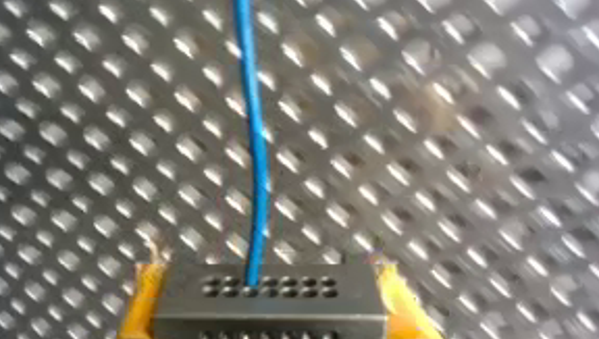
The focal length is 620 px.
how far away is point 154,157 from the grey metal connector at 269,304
roughly 138 mm
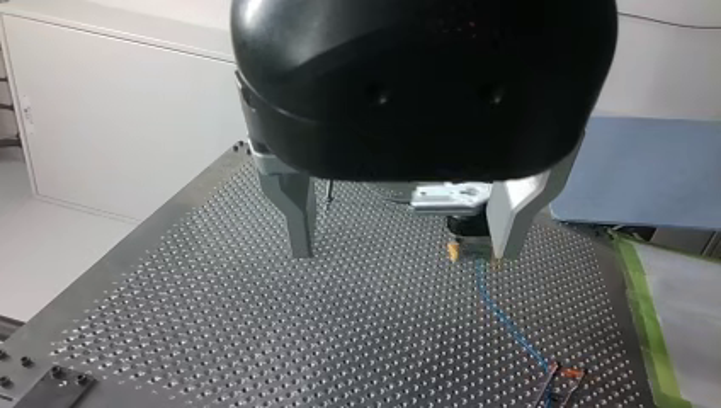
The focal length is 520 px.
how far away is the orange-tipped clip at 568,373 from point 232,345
roughly 445 mm
